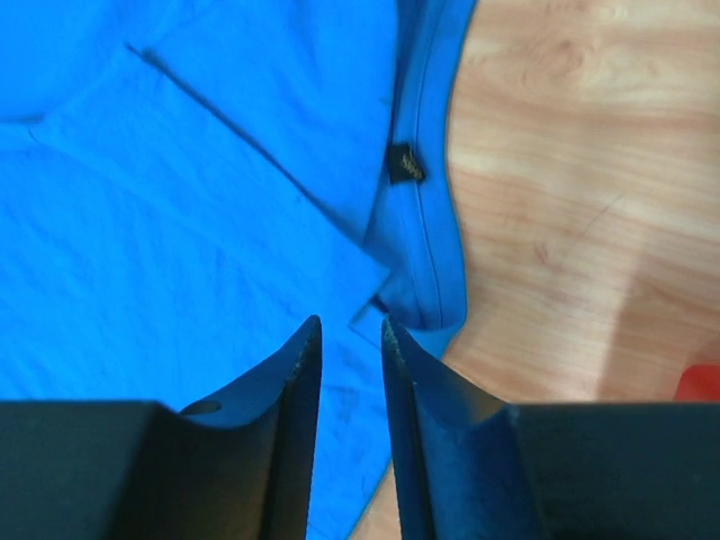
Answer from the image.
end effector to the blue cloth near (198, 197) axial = 9 cm.
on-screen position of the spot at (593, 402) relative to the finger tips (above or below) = Below.
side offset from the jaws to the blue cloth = Left: 8 cm.
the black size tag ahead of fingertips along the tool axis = 7 cm.
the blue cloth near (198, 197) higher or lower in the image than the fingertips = Higher.
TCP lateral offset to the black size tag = Right: 2 cm.
